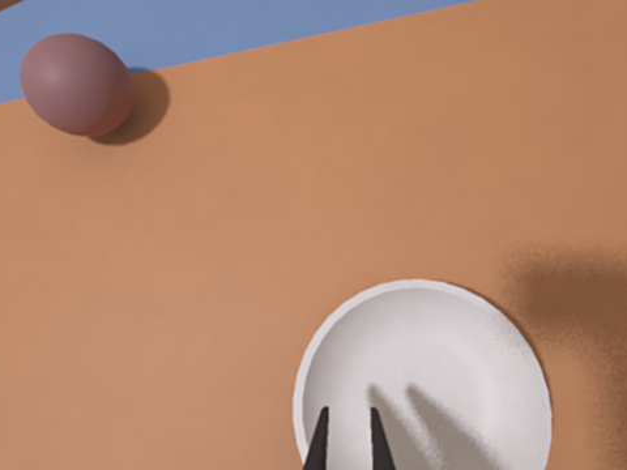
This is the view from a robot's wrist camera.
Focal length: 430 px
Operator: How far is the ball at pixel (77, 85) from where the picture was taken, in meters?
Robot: The camera is 0.165 m from the ball at pixel (77, 85).
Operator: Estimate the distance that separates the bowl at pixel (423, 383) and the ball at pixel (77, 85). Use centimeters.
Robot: That's roughly 16.8 cm.
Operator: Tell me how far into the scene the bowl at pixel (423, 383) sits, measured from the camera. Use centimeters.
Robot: Somewhere near 15.1 cm.
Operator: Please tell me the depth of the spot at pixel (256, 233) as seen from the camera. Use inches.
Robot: Around 7.0 in.
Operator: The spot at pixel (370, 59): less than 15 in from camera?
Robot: yep
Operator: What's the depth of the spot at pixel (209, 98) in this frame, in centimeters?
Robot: Roughly 19.8 cm from the viewpoint.
